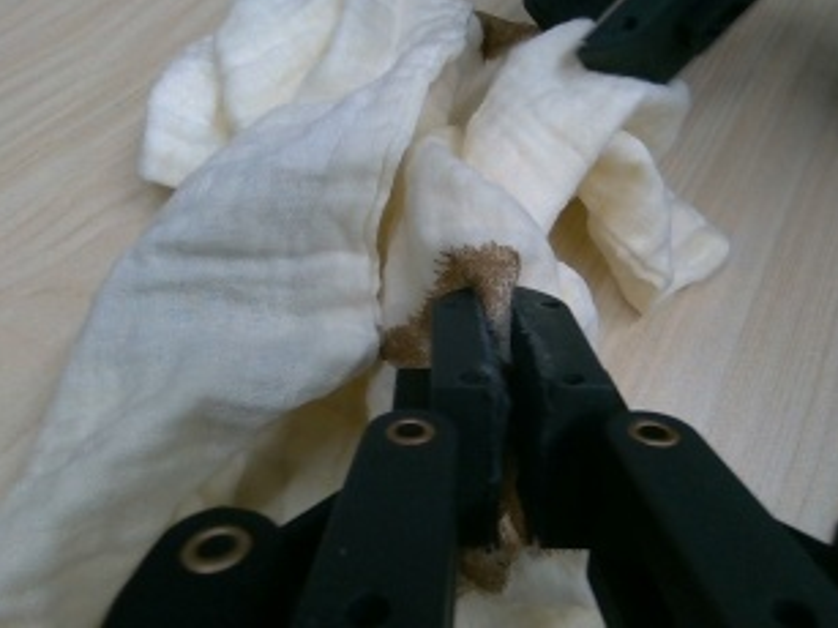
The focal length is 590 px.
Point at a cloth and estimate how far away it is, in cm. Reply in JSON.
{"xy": [372, 157], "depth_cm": 10.0}
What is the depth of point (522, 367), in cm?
8.4
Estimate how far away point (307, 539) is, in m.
0.06
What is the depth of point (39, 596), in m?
0.09
